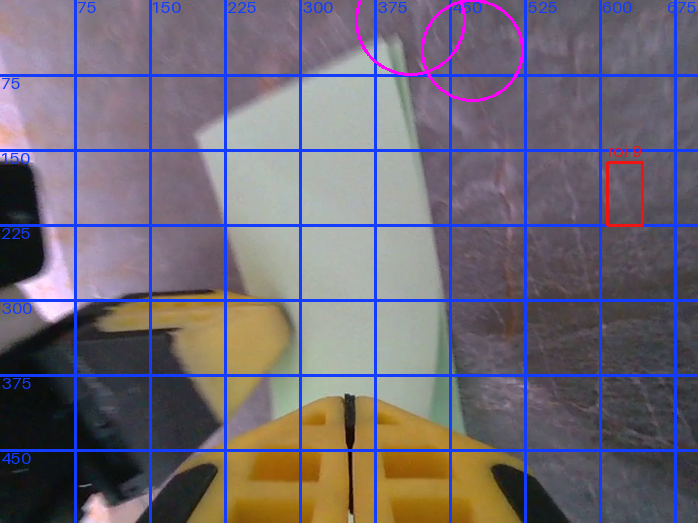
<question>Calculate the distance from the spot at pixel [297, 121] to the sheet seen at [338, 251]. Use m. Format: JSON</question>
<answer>{"value_m": 0.041}</answer>
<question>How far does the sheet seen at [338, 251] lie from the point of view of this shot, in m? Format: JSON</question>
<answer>{"value_m": 0.128}</answer>
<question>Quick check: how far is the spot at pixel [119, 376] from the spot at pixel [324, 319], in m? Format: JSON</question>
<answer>{"value_m": 0.067}</answer>
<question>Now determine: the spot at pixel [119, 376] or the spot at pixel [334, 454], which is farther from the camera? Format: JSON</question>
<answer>{"value": "spot at pixel [119, 376]"}</answer>
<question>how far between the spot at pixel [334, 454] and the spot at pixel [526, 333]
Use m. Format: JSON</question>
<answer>{"value_m": 0.048}</answer>
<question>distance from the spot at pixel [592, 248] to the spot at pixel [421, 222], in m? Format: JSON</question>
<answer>{"value_m": 0.038}</answer>
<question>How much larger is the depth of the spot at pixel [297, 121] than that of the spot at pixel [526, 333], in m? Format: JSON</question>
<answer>{"value_m": 0.038}</answer>
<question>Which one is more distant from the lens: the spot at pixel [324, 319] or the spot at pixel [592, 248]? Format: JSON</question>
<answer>{"value": "spot at pixel [324, 319]"}</answer>
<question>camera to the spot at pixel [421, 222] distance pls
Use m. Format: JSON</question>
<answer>{"value_m": 0.102}</answer>
